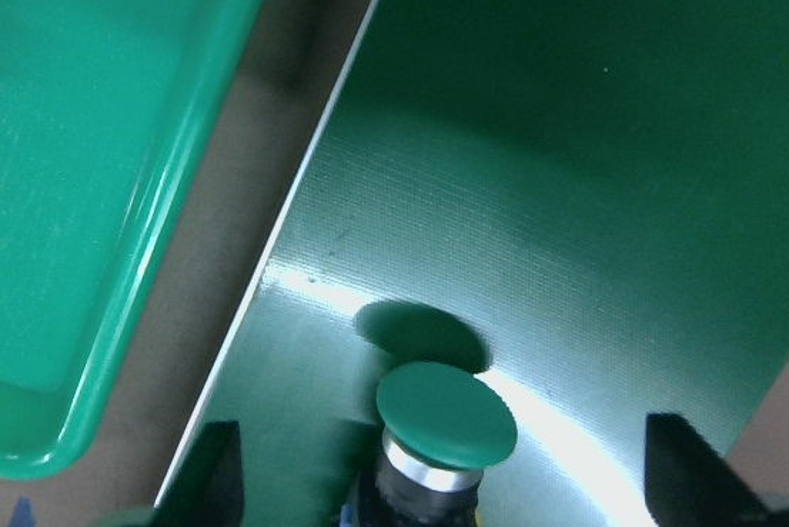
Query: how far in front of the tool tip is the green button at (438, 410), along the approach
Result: 0.012 m
